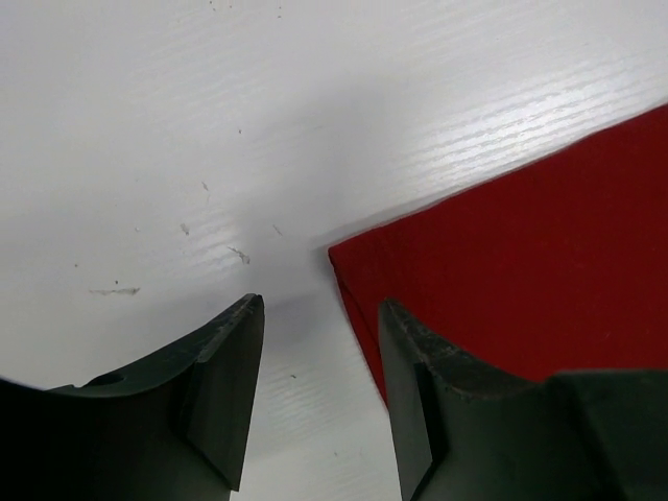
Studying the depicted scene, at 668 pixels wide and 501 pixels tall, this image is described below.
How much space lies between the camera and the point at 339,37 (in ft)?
0.563

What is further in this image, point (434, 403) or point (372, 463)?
point (372, 463)

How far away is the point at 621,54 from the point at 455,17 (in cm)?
7.9

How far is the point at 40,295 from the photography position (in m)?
0.175

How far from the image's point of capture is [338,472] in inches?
7.84

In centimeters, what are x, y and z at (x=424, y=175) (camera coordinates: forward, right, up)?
(18.3, 3.9, 3.6)

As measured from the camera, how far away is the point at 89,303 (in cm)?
17.7

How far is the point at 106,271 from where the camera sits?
176 millimetres

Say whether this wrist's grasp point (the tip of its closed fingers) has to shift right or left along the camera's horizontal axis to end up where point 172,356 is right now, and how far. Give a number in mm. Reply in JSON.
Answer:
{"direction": "left", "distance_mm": 30}

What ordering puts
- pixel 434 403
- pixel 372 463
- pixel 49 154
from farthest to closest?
1. pixel 372 463
2. pixel 49 154
3. pixel 434 403

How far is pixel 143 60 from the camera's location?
0.166m

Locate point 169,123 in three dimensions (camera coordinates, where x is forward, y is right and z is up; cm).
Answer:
(17.0, -7.0, 5.6)

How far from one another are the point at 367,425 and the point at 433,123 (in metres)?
0.144

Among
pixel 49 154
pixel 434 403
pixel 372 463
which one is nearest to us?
pixel 434 403

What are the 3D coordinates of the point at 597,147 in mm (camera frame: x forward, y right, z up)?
(187, 120, 50)

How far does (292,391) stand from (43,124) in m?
0.156

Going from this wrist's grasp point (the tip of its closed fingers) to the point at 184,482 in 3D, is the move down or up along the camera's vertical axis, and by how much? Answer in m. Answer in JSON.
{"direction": "down", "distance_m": 0.026}

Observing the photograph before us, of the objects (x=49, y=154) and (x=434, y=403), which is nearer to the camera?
(x=434, y=403)

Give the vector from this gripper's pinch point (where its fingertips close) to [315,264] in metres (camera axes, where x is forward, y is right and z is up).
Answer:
(0.035, -0.004, 0.013)

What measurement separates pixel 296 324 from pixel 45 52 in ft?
0.499

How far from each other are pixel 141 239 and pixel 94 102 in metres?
0.059

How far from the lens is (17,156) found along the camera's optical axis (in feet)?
0.546

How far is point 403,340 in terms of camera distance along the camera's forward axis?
97 mm

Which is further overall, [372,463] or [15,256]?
[372,463]

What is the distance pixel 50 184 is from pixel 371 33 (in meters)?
0.149

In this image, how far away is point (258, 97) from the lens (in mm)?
172

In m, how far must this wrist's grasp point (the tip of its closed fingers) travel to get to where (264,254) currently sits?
0.045
